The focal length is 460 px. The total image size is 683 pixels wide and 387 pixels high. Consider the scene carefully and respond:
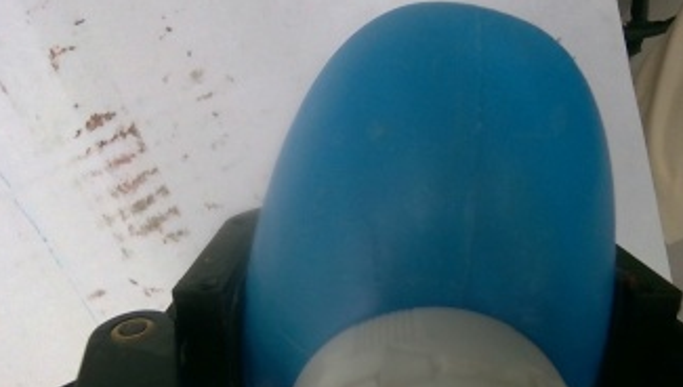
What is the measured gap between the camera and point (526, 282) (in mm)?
72

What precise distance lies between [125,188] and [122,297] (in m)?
0.06

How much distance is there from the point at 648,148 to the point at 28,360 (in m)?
0.48

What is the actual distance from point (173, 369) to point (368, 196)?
0.04 m

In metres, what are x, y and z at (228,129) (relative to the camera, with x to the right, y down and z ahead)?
(-0.054, -0.030, 0.220)

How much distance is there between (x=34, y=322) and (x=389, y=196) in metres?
0.26

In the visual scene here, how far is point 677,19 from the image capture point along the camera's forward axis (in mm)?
394

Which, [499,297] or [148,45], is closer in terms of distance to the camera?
[499,297]

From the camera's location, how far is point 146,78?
0.705 feet

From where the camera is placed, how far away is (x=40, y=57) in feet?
0.70

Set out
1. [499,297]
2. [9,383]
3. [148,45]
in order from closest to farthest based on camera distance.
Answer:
[499,297] < [148,45] < [9,383]

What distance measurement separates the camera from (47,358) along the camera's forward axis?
0.850 feet

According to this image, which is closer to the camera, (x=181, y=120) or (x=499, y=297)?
(x=499, y=297)

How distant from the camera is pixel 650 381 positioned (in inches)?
3.04

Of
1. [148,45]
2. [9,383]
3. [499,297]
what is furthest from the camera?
[9,383]

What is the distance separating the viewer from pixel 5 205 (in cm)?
23.4

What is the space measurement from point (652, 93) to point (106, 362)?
0.46 m

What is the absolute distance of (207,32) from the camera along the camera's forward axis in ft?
0.69

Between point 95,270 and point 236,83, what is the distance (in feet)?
0.41

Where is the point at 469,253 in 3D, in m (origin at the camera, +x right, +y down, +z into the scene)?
(0.020, 0.009, 0.071)

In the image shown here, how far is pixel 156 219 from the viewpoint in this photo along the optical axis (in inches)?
9.15

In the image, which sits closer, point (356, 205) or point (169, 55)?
point (356, 205)

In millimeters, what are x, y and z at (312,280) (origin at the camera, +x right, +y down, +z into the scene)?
(-5, 14, 74)
